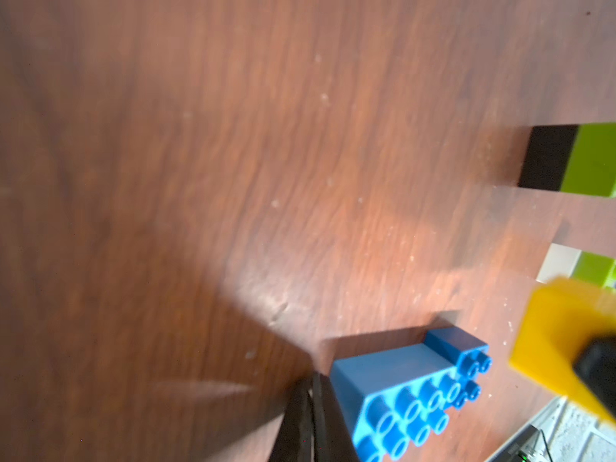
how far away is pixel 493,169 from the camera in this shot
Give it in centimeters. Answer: Approx. 12.8 centimeters.
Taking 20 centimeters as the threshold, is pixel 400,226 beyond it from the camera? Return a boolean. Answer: False
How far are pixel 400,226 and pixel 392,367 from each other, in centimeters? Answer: Approx. 5.5 centimeters.
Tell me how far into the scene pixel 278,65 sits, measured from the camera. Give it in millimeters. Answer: Approx. 63 millimeters.
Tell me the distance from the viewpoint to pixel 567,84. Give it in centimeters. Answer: Approx. 14.5 centimeters.
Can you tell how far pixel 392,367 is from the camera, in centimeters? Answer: Approx. 10.5 centimeters.
